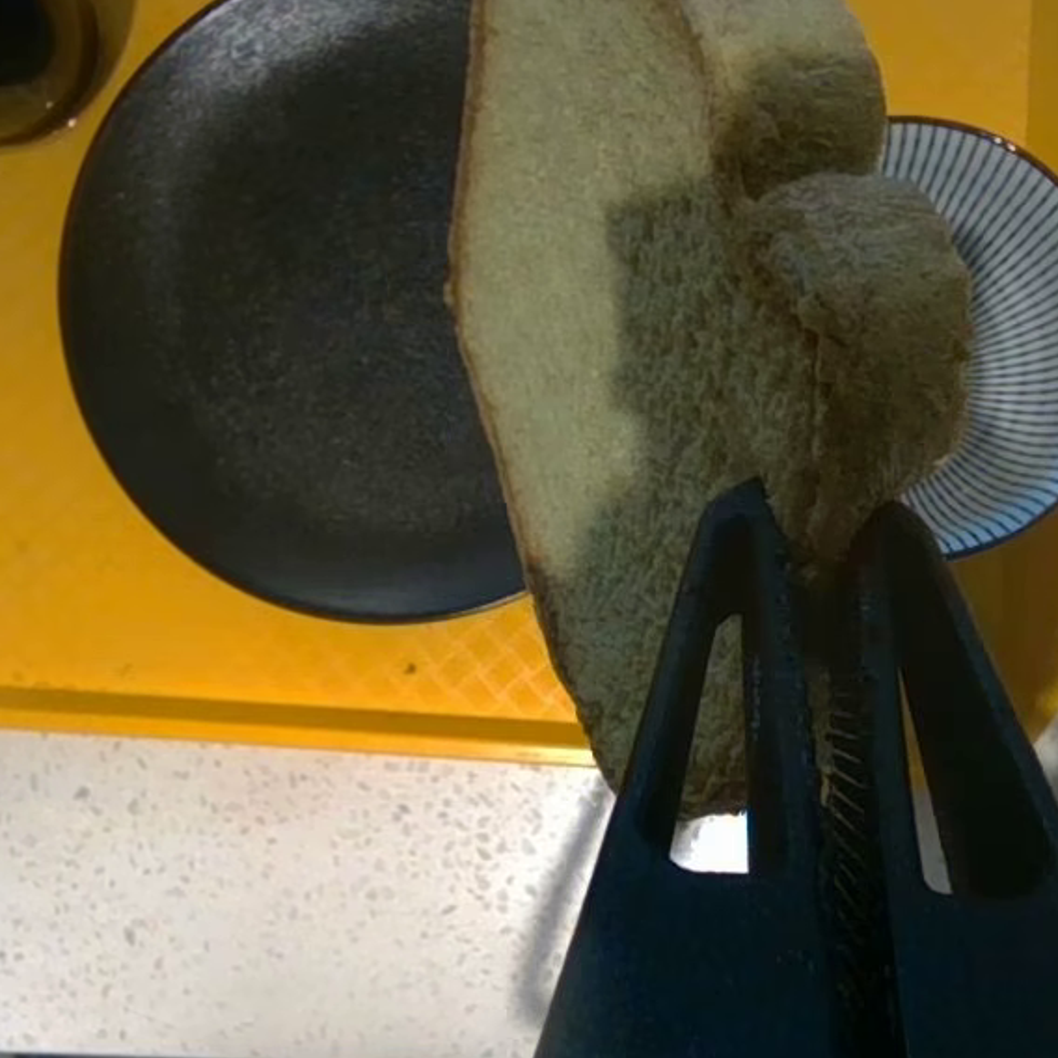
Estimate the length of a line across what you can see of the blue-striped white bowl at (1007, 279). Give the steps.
Physical span: about 10.1 cm
Edge pixels: (998, 139), (1024, 526)
Span in pixels = sqrt((1024 - 998)^2 + (526 - 139)^2) = 388 px
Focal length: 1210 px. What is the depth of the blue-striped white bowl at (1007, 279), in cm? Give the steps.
Distance = focal length * physical span / span in pixels = 1210 * 10.1 / 388 = 31.5 cm
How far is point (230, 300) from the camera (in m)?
0.37
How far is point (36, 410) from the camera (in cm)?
38.0
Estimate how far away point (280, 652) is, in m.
0.38
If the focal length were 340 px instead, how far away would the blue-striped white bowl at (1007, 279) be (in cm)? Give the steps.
Distance = focal length * physical span / span in pixels = 340 * 10.1 / 388 = 8.9 cm
